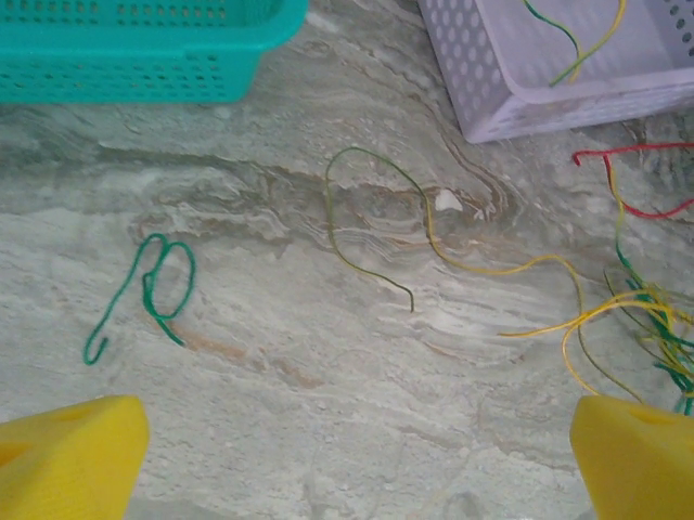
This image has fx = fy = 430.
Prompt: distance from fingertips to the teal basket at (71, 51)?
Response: About 20.8 cm.

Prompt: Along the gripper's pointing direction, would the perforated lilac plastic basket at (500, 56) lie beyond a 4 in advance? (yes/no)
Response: Yes.

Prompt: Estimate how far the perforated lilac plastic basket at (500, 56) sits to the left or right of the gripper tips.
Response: Right by 8.9 cm.

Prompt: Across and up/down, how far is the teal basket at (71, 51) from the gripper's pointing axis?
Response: Left by 13.1 cm, then up by 7.5 cm.

